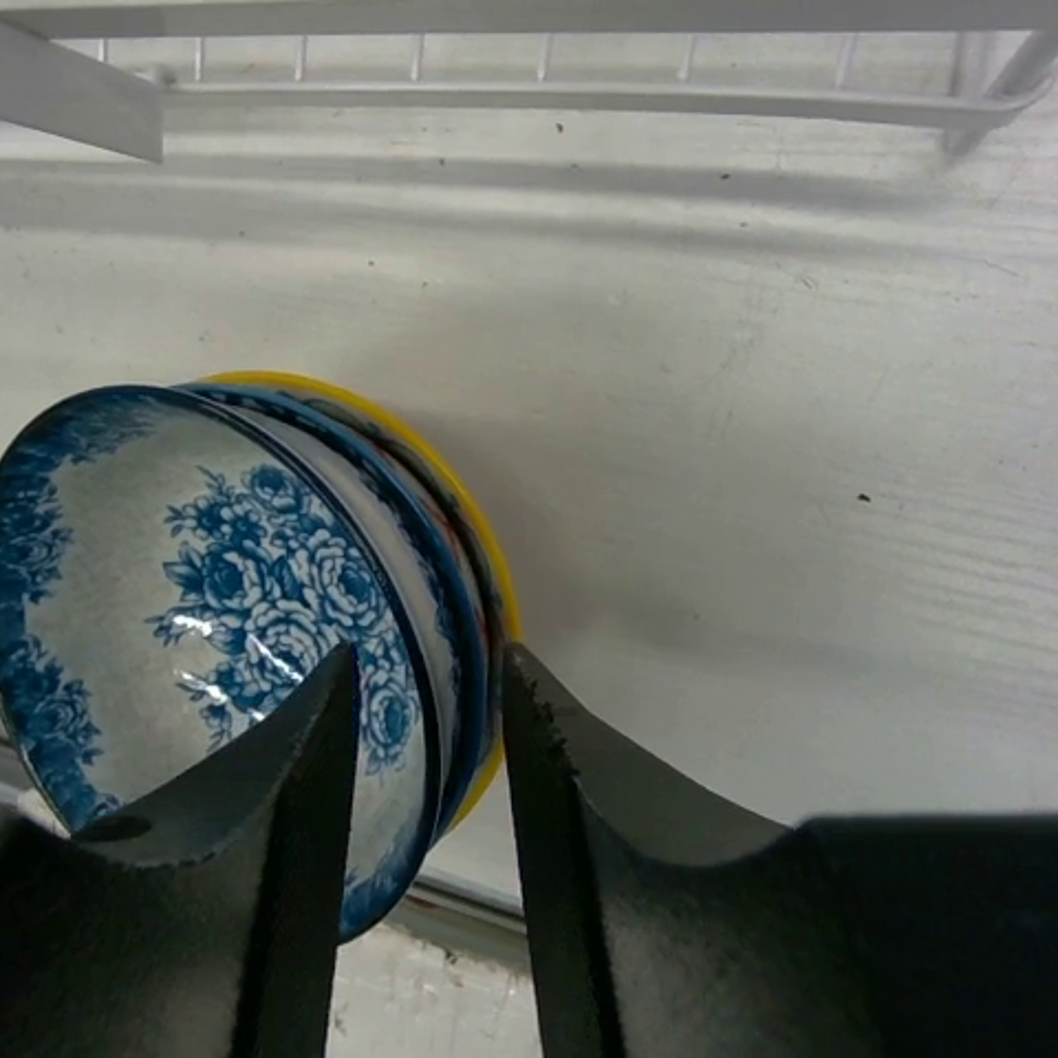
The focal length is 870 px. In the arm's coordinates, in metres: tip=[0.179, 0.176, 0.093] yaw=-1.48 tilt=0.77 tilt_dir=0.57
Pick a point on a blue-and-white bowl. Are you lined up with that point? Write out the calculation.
Blue-and-white bowl: pixel (391, 505)
Going straight down, the gripper lands at: (432, 646)
Offset right in the image ≈ -0.010 m
Offset up in the image ≈ 0.023 m
Image right, in the arm's axes = (cos(yaw), sin(yaw)) = (cos(-1.48), sin(-1.48)) = (0.091, -0.996)
Image up, in the arm's axes = (-sin(yaw), cos(yaw)) = (0.996, 0.091)
Move = offset right · image right + offset up · image up = -0.010 · (0.091, -0.996) + 0.023 · (0.996, 0.091) = (0.022, 0.012) m
Goal = tip + move = (0.179, 0.176) + (0.022, 0.012) = (0.201, 0.188) m
Distance to move = √(0.022² + 0.012²) = 0.025 m
Lined up (within 0.02 m)? 0.025 ≥ 0.02, so no
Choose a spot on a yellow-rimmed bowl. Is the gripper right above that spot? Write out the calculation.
Yellow-rimmed bowl: pixel (351, 408)
Going straight down, the gripper lands at: (432, 646)
Offset right in the image ≈ -0.029 m
Offset up in the image ≈ 0.039 m
Image right, in the arm's axes = (cos(yaw), sin(yaw)) = (cos(-1.48), sin(-1.48)) = (0.091, -0.996)
Image up, in the arm's axes = (-sin(yaw), cos(yaw)) = (0.996, 0.091)
Move = offset right · image right + offset up · image up = -0.029 · (0.091, -0.996) + 0.039 · (0.996, 0.091) = (0.036, 0.032) m
Goal = tip + move = (0.179, 0.176) + (0.036, 0.032) = (0.215, 0.208) m
Distance to move = √(0.036² + 0.032²) = 0.048 m
Lined up (within 0.02 m)? 0.048 ≥ 0.02, so no
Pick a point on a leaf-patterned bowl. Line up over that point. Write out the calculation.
Leaf-patterned bowl: pixel (170, 567)
Going straight down, the gripper lands at: (432, 646)
Offset right in the image ≈ -0.085 m
Offset up in the image ≈ -0.001 m
Image right, in the arm's axes = (cos(yaw), sin(yaw)) = (cos(-1.48), sin(-1.48)) = (0.091, -0.996)
Image up, in the arm's axes = (-sin(yaw), cos(yaw)) = (0.996, 0.091)
Move = offset right · image right + offset up · image up = -0.085 · (0.091, -0.996) + (-0.001) · (0.996, 0.091) = (-0.009, 0.085) m
Goal = tip + move = (0.179, 0.176) + (-0.009, 0.085) = (0.170, 0.261) m
Distance to move = √((-0.009)² + 0.085²) = 0.085 m
Lined up already (within 0.02 m)? 0.085 ≥ 0.02, so no
